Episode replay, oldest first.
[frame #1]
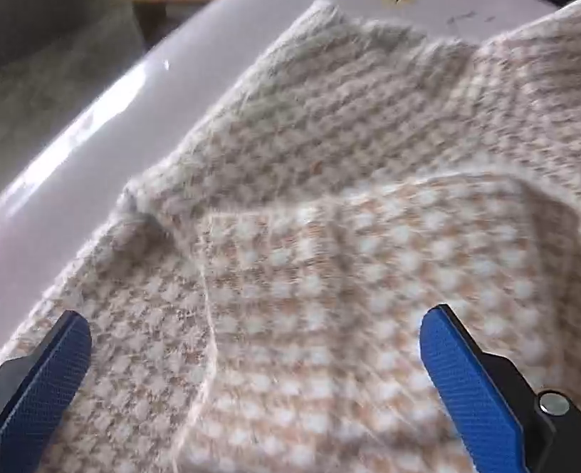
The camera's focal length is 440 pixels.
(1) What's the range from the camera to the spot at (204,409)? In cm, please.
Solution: 16.9 centimetres
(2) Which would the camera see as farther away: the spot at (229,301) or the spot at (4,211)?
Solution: The spot at (4,211)
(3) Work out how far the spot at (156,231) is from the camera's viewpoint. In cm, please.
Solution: 21.6 centimetres
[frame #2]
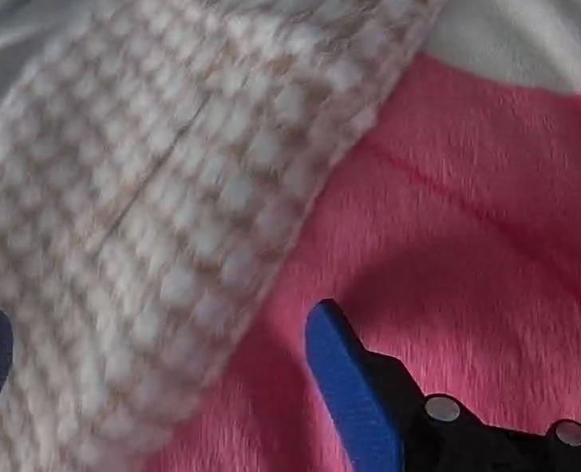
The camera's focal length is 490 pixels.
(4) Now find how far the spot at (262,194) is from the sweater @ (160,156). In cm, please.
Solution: 3.6 centimetres
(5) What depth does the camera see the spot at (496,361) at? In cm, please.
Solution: 10.4 centimetres
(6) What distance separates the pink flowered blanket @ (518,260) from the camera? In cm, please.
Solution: 10.8 centimetres
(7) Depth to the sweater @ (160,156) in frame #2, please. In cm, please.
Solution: 13.8 centimetres
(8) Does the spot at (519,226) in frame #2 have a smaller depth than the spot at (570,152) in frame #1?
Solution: Yes
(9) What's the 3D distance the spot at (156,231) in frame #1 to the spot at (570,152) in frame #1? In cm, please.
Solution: 25.2 centimetres
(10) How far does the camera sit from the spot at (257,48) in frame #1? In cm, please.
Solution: 30.0 centimetres
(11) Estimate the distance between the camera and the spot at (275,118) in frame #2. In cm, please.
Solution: 12.3 centimetres
